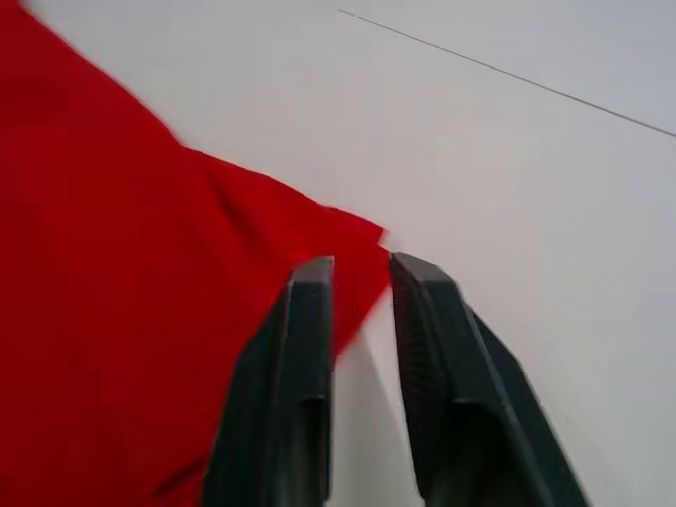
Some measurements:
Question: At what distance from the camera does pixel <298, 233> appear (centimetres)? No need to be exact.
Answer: around 15 cm

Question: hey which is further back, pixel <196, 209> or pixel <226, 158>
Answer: pixel <226, 158>

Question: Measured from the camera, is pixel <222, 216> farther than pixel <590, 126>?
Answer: no

